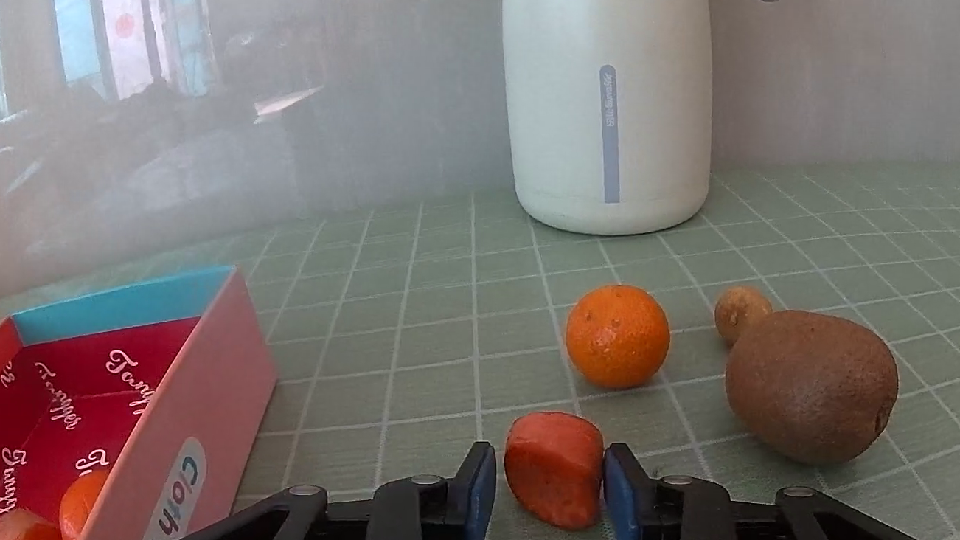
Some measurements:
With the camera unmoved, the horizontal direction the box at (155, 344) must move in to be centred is right.
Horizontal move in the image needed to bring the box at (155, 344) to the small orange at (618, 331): right.
